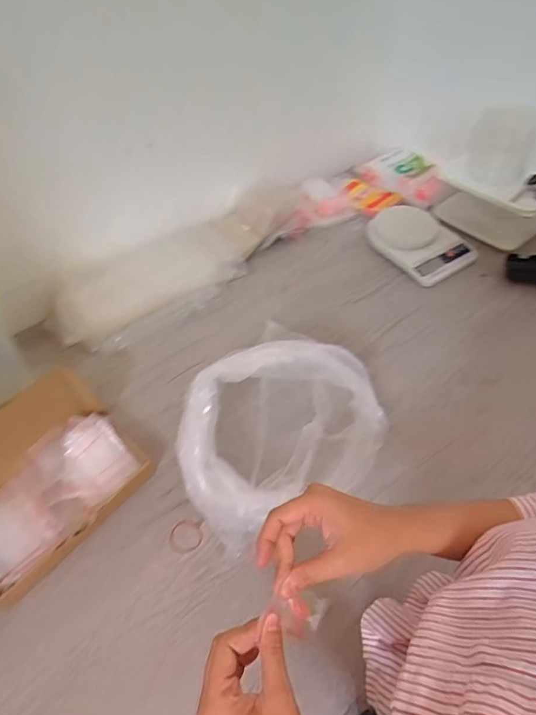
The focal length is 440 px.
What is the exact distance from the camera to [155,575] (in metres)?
0.485

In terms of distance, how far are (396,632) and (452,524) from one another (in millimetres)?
117

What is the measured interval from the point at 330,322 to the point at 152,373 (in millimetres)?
287

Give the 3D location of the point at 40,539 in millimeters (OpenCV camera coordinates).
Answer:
(-254, 203, 495)

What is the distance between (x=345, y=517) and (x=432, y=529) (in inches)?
2.60

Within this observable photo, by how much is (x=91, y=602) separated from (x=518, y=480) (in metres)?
0.511

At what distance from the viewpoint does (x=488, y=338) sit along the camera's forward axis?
67.2 cm

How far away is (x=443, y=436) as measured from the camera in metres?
0.570

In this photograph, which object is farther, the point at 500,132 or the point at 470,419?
the point at 500,132

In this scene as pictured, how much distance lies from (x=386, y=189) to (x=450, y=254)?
0.738 ft

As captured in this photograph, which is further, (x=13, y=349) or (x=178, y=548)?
(x=13, y=349)

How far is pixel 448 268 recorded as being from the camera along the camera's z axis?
74.6 cm

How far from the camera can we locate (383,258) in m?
0.795

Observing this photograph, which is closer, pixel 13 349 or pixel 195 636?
pixel 195 636

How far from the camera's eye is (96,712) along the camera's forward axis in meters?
0.407

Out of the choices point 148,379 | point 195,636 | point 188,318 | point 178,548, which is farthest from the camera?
point 188,318

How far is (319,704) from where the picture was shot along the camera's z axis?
16.08 inches

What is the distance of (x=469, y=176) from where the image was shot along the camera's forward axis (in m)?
0.900

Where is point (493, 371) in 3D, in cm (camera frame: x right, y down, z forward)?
(32.5, 2.0, 64.0)

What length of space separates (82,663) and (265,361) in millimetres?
347

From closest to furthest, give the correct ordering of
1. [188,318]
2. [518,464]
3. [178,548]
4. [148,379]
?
[178,548], [518,464], [148,379], [188,318]

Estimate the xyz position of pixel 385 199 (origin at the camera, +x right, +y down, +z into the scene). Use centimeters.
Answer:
(23.4, -31.7, 88.3)

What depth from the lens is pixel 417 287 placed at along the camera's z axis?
0.737 meters
